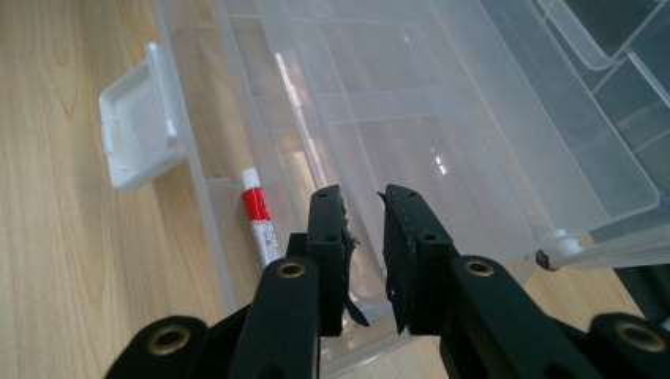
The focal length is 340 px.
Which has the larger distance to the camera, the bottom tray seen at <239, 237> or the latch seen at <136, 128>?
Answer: The bottom tray lies farther out.
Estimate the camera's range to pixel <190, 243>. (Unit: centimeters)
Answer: The camera is 24.4 cm from pixel <190, 243>.
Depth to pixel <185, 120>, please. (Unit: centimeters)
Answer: Looks like 17.3 cm.
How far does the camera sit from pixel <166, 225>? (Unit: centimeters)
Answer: Looks like 24.4 cm.
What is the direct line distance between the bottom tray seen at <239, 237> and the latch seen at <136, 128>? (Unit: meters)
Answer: My estimate is 0.103 m.
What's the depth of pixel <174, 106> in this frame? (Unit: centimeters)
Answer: About 17.5 cm.
